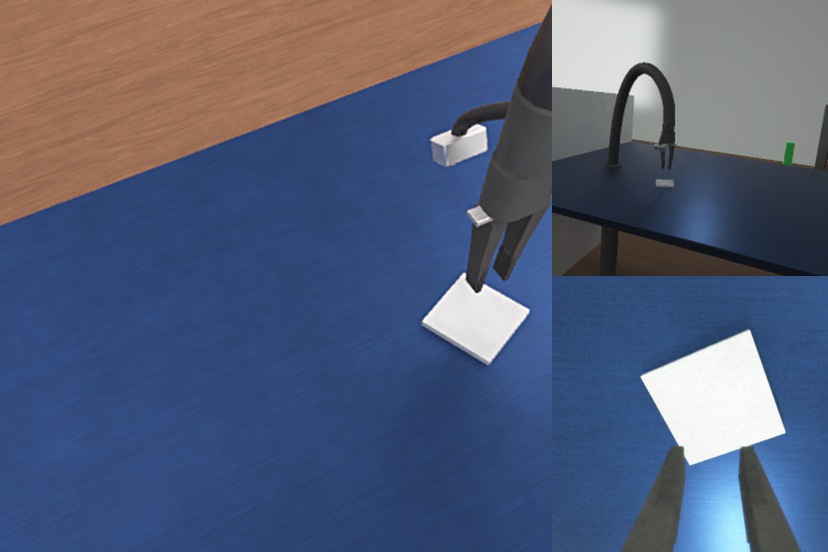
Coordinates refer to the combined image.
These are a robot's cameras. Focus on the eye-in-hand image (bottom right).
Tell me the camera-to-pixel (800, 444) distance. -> 0.187 meters
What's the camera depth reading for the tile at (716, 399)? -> 0.173 meters
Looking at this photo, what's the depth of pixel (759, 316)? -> 0.154 meters
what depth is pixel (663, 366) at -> 0.170 meters
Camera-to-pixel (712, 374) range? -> 0.166 meters
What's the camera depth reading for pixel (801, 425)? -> 0.181 meters
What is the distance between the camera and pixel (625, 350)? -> 0.174 meters
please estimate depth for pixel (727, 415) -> 0.177 meters
